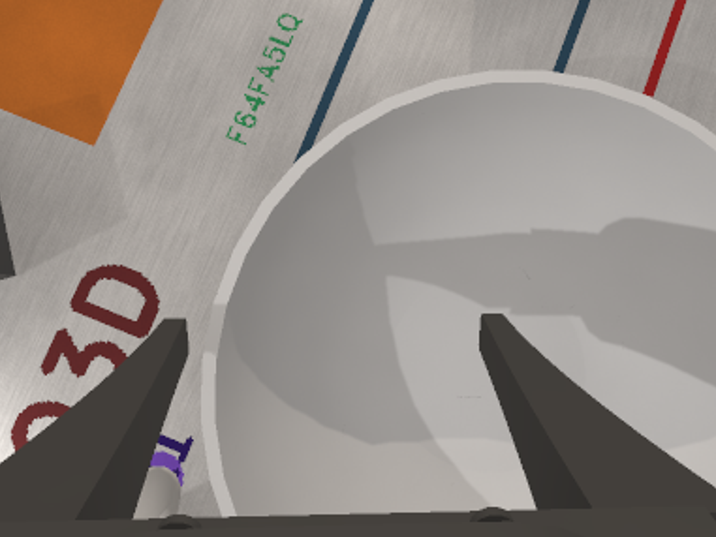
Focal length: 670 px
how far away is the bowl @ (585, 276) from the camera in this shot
~7.7 in
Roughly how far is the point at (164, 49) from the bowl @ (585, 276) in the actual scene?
~5.7 in
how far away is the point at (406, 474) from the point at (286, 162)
~3.8 in
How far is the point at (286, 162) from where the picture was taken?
~7.9 in
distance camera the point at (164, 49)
~8.0 in
